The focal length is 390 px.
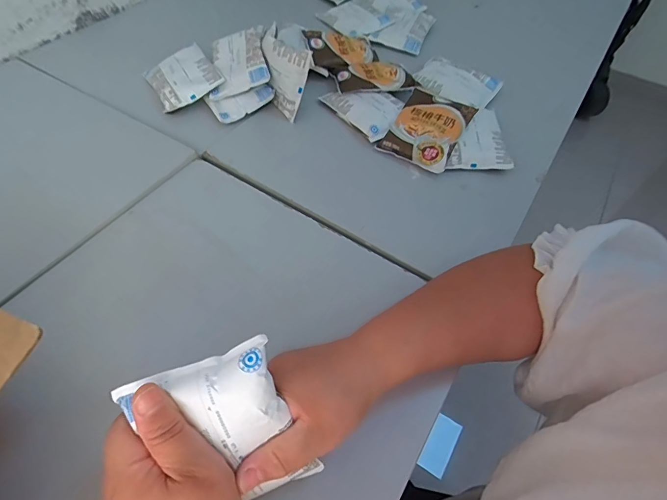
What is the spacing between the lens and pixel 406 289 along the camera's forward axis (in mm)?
424

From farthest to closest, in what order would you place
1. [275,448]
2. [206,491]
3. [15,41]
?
[15,41], [275,448], [206,491]

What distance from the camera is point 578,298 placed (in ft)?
0.99

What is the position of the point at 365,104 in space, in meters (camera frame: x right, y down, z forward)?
(0.046, -0.213, 0.573)

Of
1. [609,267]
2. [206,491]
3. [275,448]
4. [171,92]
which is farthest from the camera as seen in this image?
[171,92]

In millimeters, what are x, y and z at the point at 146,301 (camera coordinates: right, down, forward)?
(-186, 51, 387)

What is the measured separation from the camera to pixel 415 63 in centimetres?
70.0

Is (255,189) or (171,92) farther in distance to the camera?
(171,92)

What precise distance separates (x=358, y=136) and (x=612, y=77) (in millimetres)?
1731

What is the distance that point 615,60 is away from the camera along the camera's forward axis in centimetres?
172.8

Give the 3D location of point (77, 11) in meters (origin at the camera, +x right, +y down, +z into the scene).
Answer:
(-0.448, -0.418, 0.684)

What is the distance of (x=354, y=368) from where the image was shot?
0.948 ft

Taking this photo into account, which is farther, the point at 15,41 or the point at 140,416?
the point at 15,41

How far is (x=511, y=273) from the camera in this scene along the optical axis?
13.38 inches

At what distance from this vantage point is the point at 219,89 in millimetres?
573

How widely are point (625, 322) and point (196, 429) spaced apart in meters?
0.29

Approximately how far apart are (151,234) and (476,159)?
419 mm

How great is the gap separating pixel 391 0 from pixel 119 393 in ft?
2.66

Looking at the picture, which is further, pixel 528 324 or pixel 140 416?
pixel 528 324

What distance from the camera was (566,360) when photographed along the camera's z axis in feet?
0.99

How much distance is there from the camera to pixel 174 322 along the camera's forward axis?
383mm

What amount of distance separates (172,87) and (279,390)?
48.9 centimetres

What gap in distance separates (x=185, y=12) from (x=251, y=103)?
0.45 m
